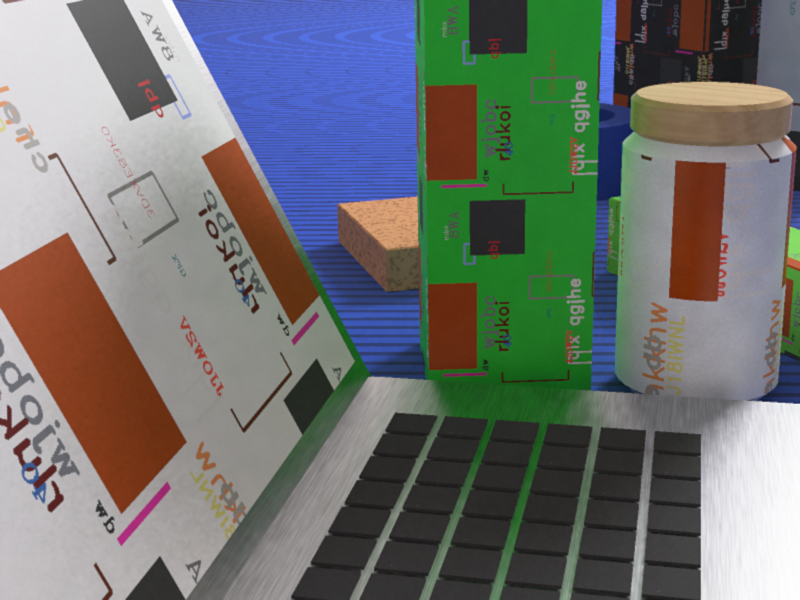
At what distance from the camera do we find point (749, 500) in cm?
40.3

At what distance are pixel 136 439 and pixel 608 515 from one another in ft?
0.483

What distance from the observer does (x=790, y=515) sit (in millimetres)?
393

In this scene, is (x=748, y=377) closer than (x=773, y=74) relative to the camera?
Yes

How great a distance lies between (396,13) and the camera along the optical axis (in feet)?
6.667

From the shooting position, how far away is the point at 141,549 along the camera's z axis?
32.9 cm

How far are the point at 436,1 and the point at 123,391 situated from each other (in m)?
0.200

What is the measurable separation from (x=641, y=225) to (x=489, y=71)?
3.26 inches

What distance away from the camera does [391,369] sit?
0.550 meters

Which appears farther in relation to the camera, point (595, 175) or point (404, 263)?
point (404, 263)

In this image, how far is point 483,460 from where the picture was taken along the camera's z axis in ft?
1.419

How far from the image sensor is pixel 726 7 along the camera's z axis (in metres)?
0.873

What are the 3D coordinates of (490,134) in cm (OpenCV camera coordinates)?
(3.4, -6.3, 48.3)

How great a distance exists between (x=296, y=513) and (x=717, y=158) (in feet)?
0.658

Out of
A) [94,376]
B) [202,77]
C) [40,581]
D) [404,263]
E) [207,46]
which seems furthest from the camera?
[207,46]

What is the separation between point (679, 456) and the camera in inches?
17.02

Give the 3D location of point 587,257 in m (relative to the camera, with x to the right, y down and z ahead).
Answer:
(0.074, -0.017, 0.500)
